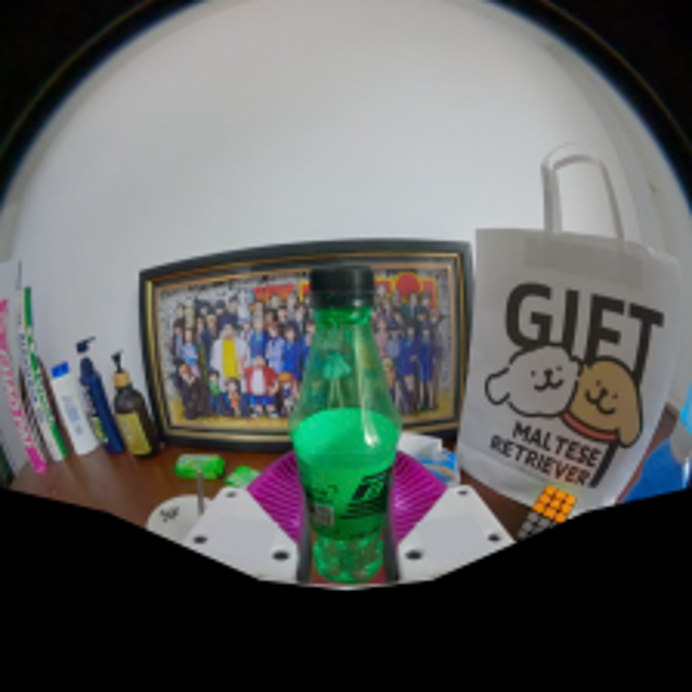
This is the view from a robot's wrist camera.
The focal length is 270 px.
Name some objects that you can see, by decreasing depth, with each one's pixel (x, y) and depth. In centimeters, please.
1. framed picture: [227, 338]; 43.4 cm
2. brown pump bottle: [137, 430]; 36.4 cm
3. green wrapped packet: [189, 464]; 36.3 cm
4. green wrapped packet: [242, 477]; 35.1 cm
5. white round object: [177, 517]; 20.0 cm

